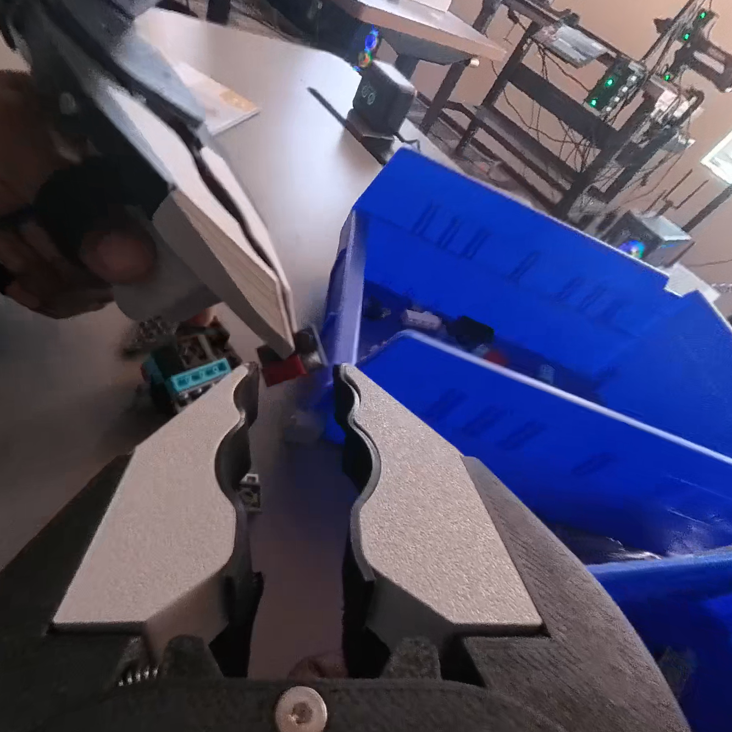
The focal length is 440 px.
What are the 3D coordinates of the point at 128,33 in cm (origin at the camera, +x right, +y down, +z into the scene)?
(-9.6, -13.1, 17.9)

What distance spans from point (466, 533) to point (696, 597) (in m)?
0.273

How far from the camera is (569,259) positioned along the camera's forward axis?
1.297 ft

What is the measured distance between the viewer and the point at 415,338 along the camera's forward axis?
189 millimetres

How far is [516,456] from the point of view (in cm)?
25.0

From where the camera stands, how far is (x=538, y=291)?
0.412 metres

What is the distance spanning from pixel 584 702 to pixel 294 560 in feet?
0.560

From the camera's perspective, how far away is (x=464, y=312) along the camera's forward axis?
0.421m

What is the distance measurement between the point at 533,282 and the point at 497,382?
228mm

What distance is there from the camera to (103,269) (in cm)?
15.1

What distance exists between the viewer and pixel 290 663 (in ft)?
0.574

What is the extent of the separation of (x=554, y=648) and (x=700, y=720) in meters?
0.292

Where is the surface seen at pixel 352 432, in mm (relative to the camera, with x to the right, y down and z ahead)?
(-4, 16, 105)

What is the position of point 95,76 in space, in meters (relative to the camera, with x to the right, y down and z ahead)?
(-0.087, -0.091, 0.140)

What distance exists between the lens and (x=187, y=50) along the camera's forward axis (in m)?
0.561

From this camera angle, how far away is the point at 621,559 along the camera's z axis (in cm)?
30.6
